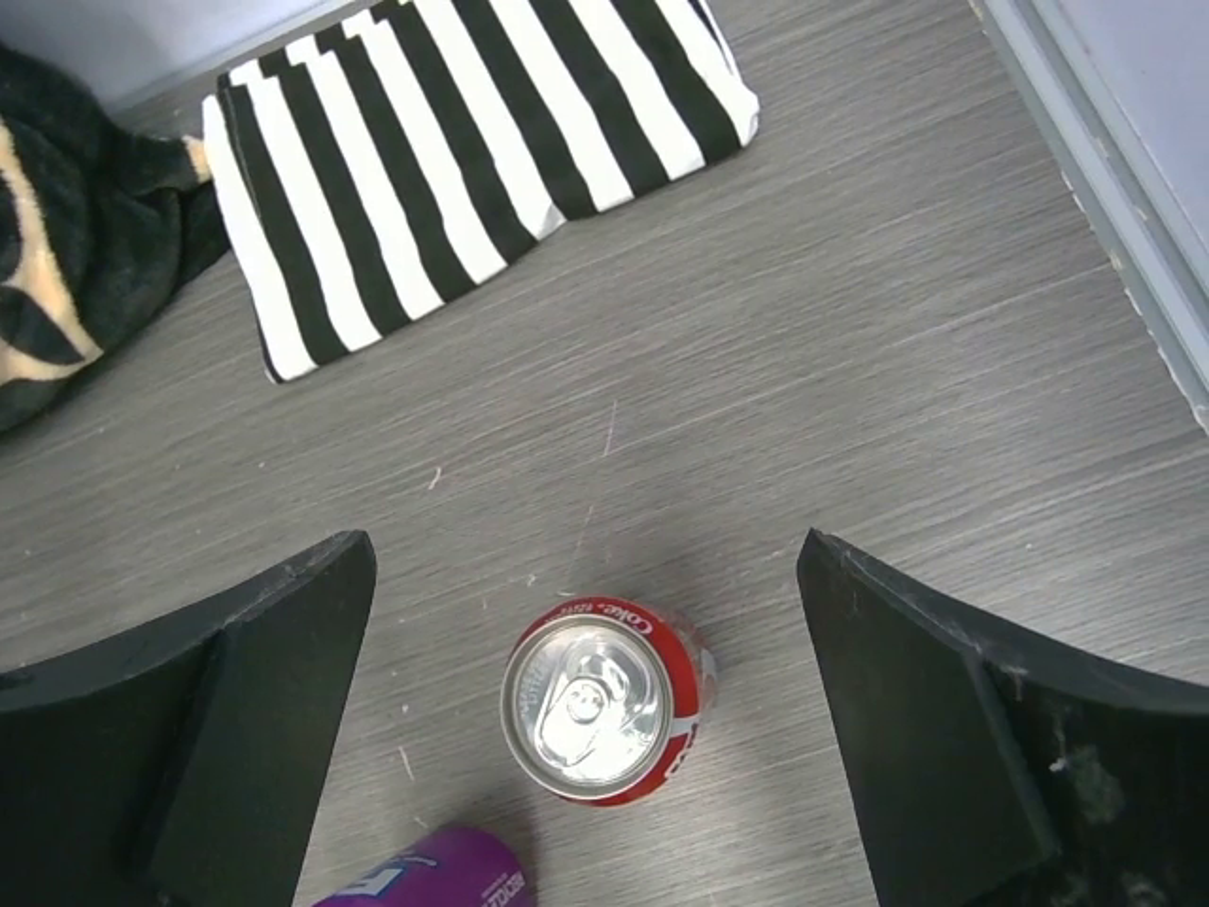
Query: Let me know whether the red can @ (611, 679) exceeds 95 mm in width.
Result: No
